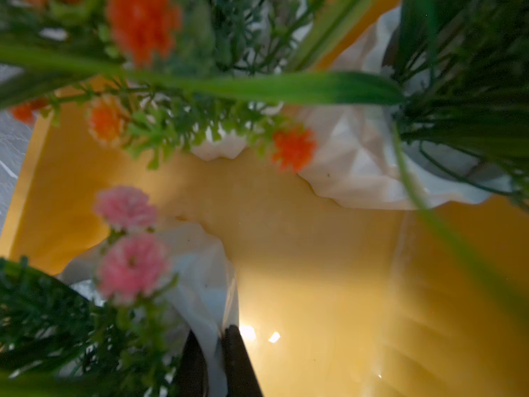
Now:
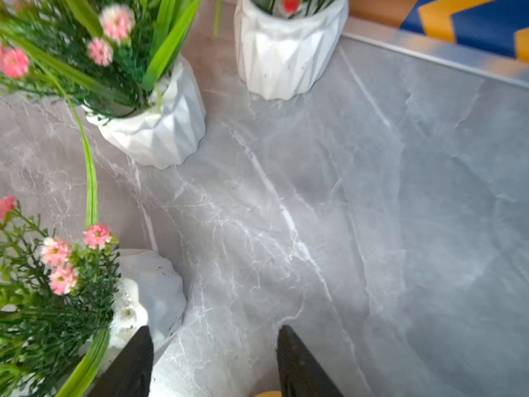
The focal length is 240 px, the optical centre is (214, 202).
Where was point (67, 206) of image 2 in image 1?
out of view
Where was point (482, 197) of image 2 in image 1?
out of view
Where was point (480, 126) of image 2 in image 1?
out of view
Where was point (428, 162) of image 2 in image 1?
out of view
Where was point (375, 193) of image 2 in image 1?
out of view
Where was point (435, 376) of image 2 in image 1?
out of view
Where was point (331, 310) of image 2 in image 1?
out of view
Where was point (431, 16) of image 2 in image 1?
out of view
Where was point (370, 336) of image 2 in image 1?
out of view
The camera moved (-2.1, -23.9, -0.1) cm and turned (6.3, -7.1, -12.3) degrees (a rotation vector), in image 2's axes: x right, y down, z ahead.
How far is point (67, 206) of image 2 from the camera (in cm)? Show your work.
Match in image 1: out of view, so can't triangulate
Estimated depth ≈ 25.4 cm
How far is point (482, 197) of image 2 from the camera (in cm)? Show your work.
Match in image 1: out of view, so can't triangulate
Estimated depth ≈ 20.4 cm
